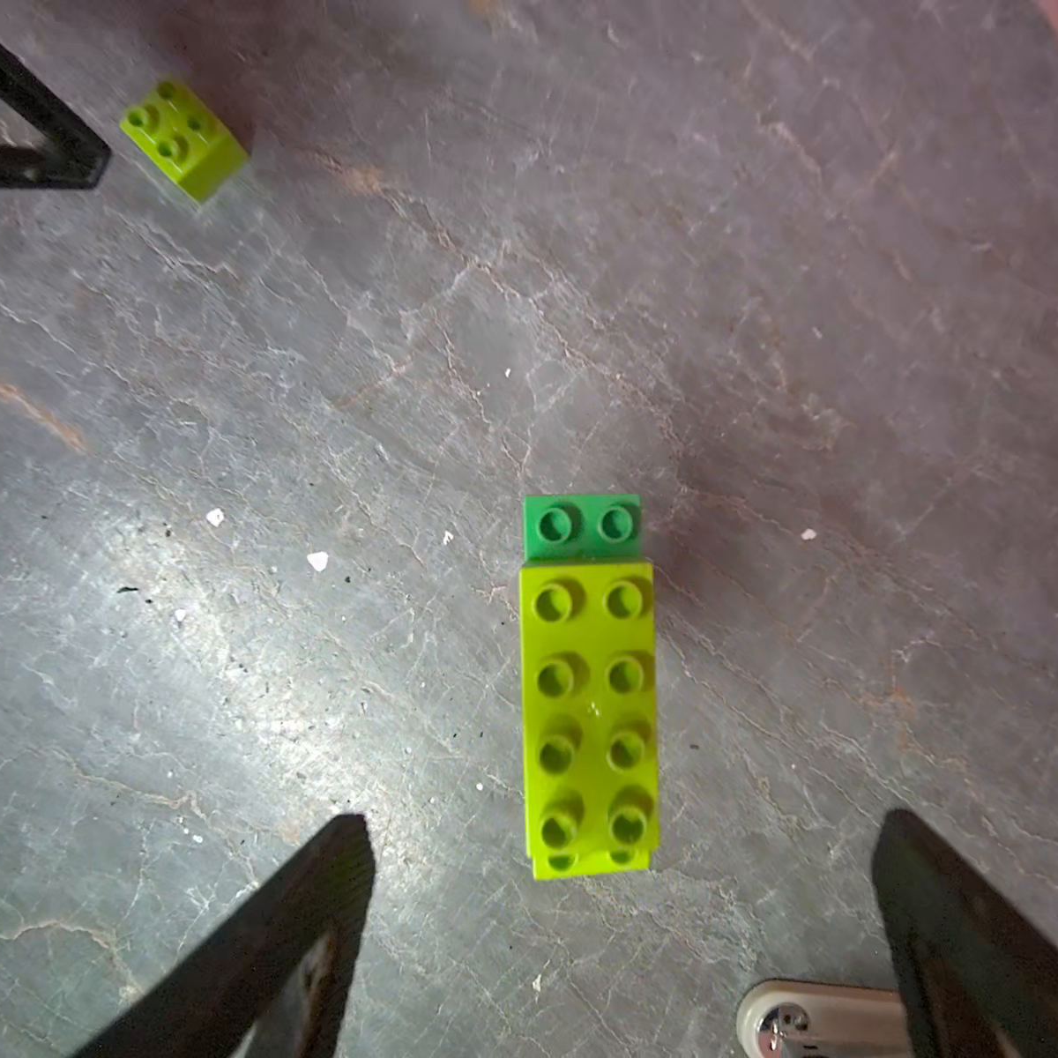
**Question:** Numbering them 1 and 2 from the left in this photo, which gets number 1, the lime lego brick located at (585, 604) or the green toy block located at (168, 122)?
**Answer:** the green toy block

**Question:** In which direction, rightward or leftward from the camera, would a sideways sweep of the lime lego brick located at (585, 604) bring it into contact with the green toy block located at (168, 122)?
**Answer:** leftward

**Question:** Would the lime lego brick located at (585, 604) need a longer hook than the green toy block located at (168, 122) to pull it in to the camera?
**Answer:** no

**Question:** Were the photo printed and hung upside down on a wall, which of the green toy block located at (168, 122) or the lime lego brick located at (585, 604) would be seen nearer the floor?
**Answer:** the green toy block

